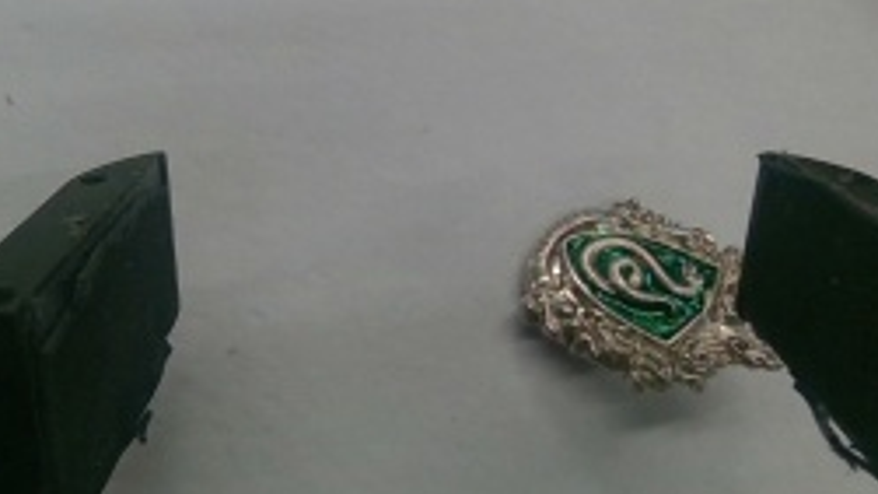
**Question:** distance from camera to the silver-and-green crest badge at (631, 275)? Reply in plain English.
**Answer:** The silver-and-green crest badge at (631, 275) sits 12.6 cm from the camera.

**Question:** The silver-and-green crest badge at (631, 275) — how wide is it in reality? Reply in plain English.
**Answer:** The width of the silver-and-green crest badge at (631, 275) is 4.1 cm.

